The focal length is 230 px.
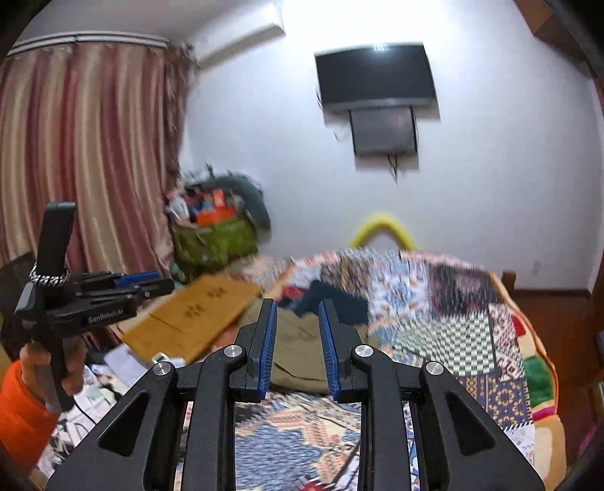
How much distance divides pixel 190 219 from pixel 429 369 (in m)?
1.806

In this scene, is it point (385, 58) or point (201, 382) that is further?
point (385, 58)

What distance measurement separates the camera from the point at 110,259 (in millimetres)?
1227

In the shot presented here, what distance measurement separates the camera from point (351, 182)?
4.812ft

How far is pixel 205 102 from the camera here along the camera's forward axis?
1.687m

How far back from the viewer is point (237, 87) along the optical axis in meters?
1.523

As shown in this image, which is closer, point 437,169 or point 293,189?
point 437,169

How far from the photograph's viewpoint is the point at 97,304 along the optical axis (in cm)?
13.0

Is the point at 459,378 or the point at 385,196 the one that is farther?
the point at 385,196

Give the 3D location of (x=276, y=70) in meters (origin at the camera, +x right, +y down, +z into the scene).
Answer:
(-0.140, -1.330, 1.349)

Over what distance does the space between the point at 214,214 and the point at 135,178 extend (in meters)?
0.749

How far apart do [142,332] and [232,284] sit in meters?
0.436

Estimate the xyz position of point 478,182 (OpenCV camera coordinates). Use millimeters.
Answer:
(1141, -424, 1085)

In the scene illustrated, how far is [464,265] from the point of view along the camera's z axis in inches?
26.79

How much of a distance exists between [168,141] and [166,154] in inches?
4.99

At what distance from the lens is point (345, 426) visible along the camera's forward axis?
0.279 m

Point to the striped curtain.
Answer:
(87, 151)

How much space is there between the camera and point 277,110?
4.858 ft
